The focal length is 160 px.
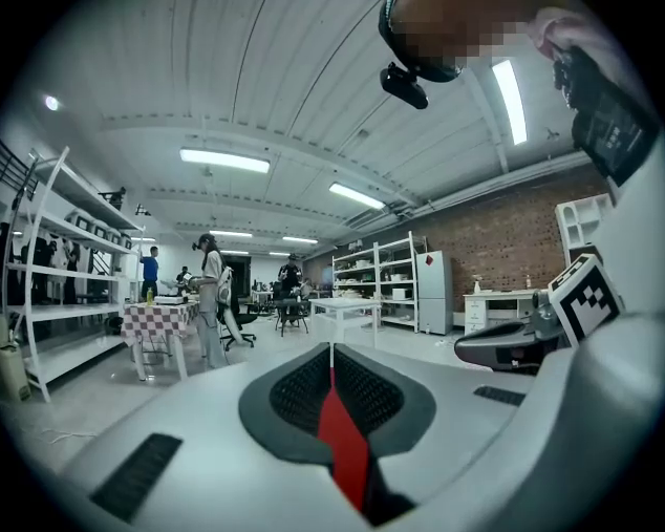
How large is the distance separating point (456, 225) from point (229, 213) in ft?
18.87

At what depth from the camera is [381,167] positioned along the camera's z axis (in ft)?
8.37

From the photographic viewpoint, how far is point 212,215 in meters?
3.80

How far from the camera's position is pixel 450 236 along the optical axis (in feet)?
9.86

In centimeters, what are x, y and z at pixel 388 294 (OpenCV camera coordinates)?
(151.1, 76.6, 408.0)

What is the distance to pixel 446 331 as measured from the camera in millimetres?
2596

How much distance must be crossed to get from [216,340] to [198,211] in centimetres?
384.2

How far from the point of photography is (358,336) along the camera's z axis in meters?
3.10

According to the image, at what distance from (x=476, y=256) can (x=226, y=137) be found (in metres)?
4.66

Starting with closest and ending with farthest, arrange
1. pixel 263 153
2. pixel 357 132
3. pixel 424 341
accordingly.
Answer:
pixel 357 132 < pixel 263 153 < pixel 424 341

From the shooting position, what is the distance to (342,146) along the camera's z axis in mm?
2092

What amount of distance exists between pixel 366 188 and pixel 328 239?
3114 millimetres

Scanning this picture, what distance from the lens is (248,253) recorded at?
226.50 inches

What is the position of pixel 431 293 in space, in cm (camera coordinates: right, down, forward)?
(196.0, 54.3, 280.2)

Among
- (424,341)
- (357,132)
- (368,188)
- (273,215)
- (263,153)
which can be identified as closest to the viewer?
(357,132)

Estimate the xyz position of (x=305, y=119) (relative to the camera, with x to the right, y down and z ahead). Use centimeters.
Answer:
(-34.4, -190.6, 158.1)

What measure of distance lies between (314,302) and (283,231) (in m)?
4.00

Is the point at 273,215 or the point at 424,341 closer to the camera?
the point at 424,341

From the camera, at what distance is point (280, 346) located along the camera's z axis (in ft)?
8.24

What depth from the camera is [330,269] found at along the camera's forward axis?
20.221 feet

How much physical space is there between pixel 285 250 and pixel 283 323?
3415mm

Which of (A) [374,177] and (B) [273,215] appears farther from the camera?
(B) [273,215]
